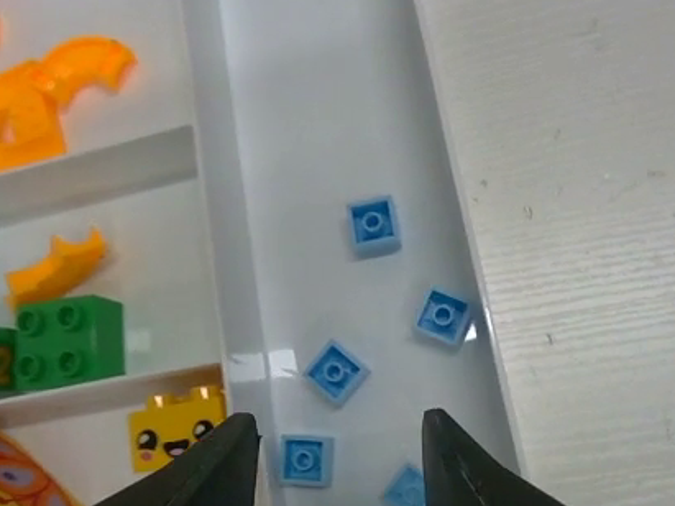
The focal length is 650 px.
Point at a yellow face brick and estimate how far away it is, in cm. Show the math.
Location: (174, 429)
Edge pixels: (131, 451), (218, 386)
Span in the image = √((218 − 131)² + (451 − 386)²) = 109 px
Physical span ≈ 3.3 cm
Distance = focal length × physical span ÷ span in the image = 650 × 3.3 ÷ 109 = 19.7 cm
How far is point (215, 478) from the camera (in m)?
0.110
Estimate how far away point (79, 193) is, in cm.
24.1
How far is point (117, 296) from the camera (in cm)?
24.3
